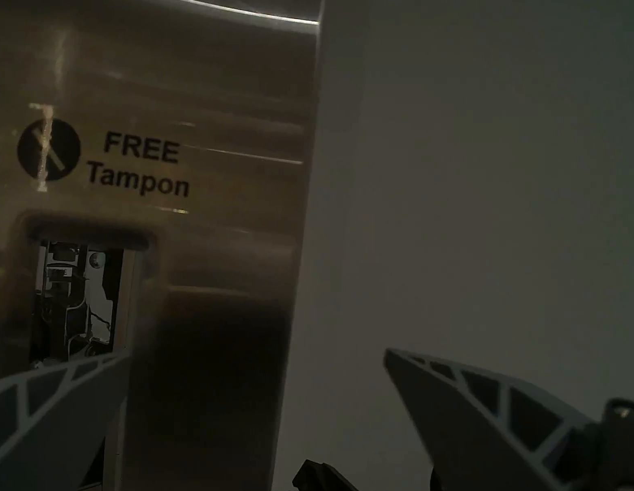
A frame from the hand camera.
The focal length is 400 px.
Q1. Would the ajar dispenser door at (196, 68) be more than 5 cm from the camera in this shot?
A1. yes

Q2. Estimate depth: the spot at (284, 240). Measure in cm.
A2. Somewhere near 11.0 cm.

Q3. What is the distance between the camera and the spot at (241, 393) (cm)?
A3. I'd say 10.6 cm.

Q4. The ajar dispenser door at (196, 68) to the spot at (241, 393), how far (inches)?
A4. approx 3.5 in

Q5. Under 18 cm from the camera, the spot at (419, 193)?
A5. no

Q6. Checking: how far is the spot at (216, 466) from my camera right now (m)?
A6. Estimated at 0.104 m.

